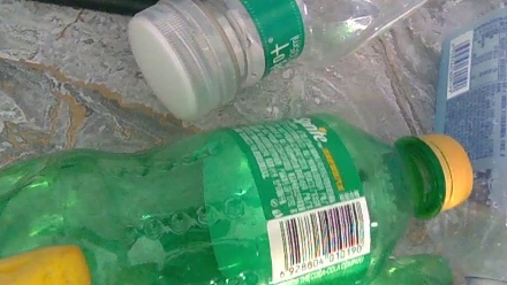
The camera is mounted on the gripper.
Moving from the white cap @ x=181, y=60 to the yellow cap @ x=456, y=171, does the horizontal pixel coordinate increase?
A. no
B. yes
B
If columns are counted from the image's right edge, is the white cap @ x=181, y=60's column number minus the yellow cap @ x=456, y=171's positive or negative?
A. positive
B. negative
A
